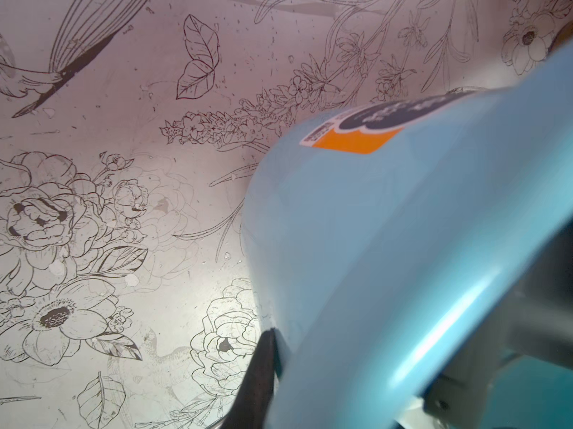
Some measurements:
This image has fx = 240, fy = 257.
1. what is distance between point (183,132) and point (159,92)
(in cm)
Around 3 cm
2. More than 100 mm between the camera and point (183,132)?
Yes
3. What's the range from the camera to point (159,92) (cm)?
Around 21 cm
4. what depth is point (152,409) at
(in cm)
Around 25 cm
